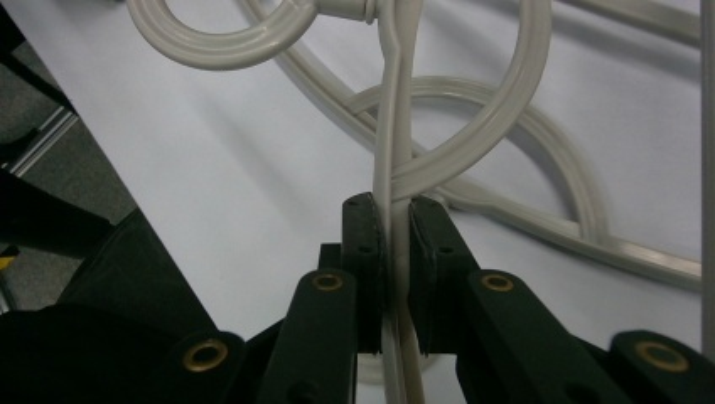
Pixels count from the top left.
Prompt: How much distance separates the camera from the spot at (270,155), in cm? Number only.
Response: 18.2

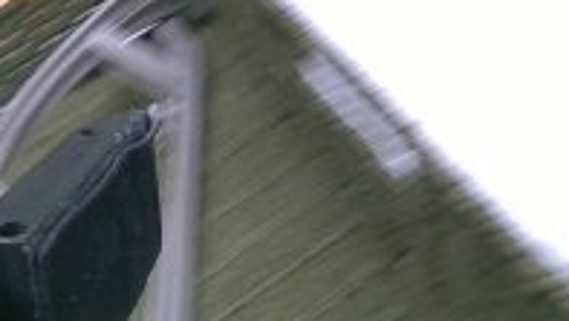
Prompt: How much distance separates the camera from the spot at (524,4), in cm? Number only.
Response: 34.9

